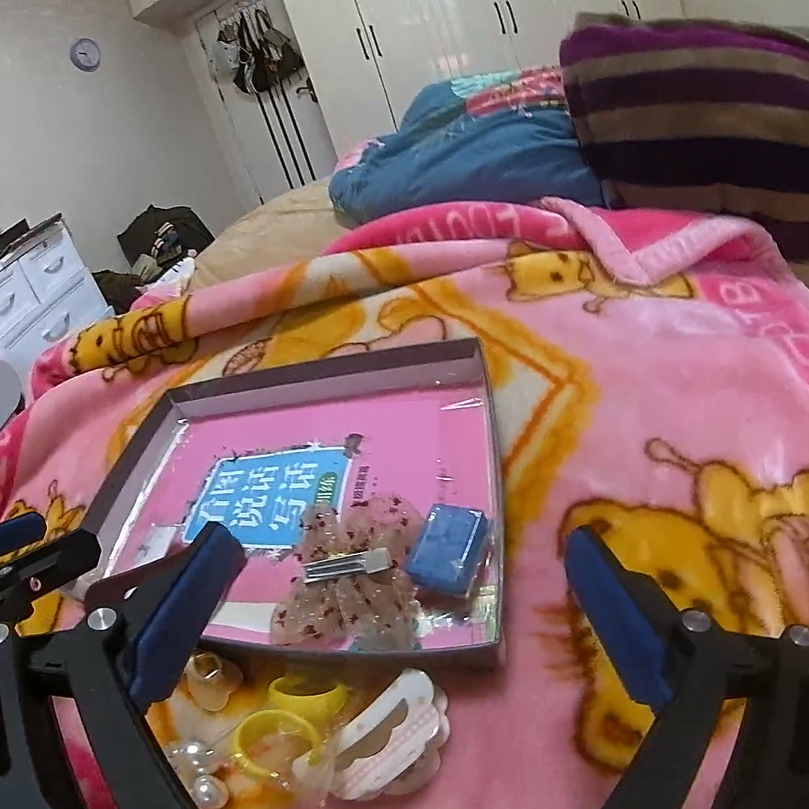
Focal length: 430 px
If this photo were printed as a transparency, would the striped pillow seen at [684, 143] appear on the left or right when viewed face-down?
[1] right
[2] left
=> [2] left
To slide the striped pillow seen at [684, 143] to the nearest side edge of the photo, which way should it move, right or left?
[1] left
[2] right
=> [2] right
